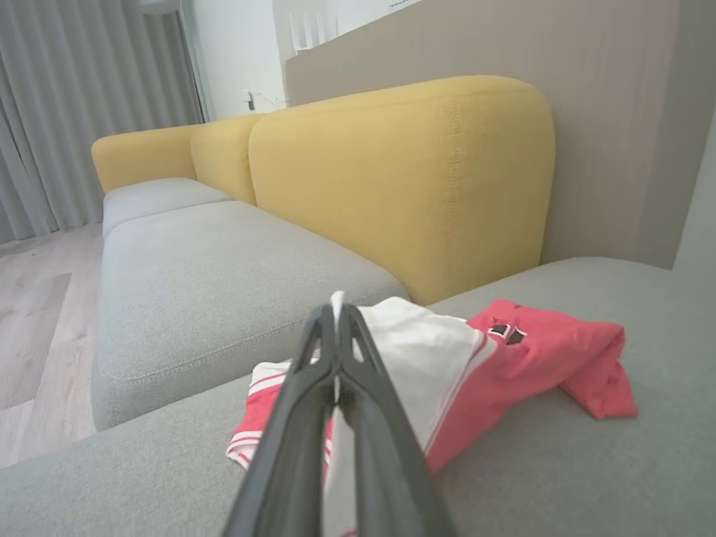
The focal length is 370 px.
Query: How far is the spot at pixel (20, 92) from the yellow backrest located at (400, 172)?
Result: Approx. 340.5 cm.
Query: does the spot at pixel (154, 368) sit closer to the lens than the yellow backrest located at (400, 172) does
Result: Yes.
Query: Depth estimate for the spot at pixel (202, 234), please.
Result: Approx. 97.8 cm.
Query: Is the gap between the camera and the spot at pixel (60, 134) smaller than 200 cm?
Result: No.
